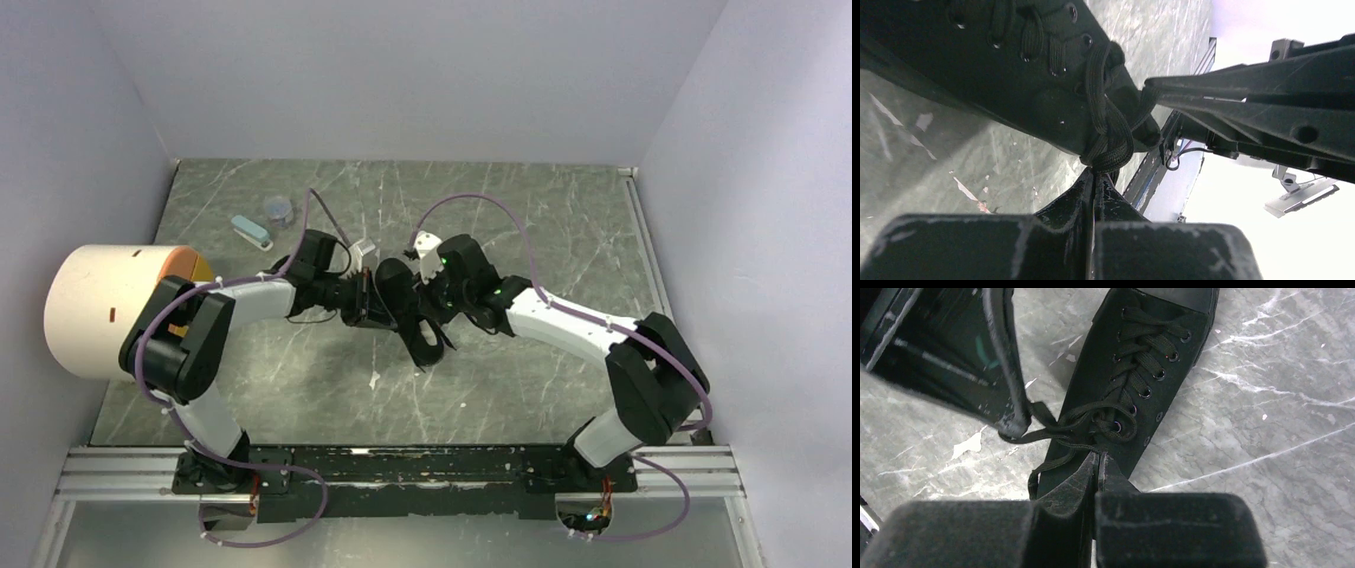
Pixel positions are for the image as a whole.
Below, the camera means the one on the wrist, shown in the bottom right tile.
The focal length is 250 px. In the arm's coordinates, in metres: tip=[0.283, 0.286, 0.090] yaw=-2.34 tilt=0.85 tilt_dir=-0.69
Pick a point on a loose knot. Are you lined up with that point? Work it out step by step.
Loose knot: pixel (1094, 420)
Going straight down, the gripper lands at: (1114, 445)
Error right in the image ≈ -0.008 m
Error up in the image ≈ 0.023 m
Image right, in the arm's axes = (cos(yaw), sin(yaw)) = (cos(-2.34), sin(-2.34)) = (-0.696, -0.718)
Image up, in the arm's axes = (-sin(yaw), cos(yaw)) = (0.718, -0.696)
Move = error right × image right + error up × image up = -0.008 × (-0.696, -0.718) + 0.023 × (0.718, -0.696) = (0.022, -0.010) m
Target = tip + move = (0.283, 0.286) + (0.022, -0.010) = (0.305, 0.276) m
Length of the move = √(0.022² + (-0.010)²) = 0.024 m
Lined up (within 0.02 m)? 0.024 ≥ 0.02, so no
